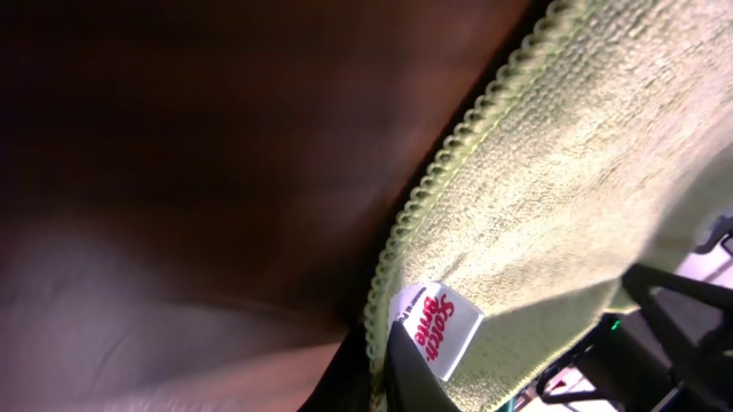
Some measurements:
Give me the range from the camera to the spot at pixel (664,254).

approx. 25.8 centimeters

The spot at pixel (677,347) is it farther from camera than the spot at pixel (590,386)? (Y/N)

N

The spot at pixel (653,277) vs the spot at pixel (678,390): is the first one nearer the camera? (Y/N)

Y

